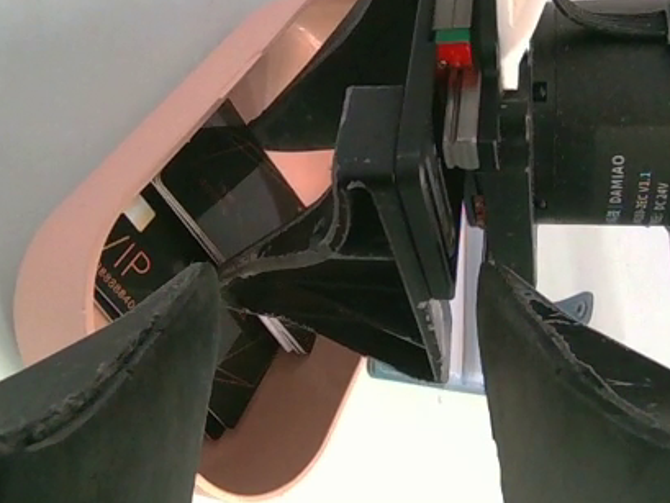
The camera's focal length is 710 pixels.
[INFO] sensor-to-surface at 258,449 distance: 8.8 in
[INFO] the surface at 521,359 depth: 4.3 in
[INFO] the surface at 199,341 camera distance: 5.1 in
[INFO] distance from camera to the surface at 79,118: 8.4 in
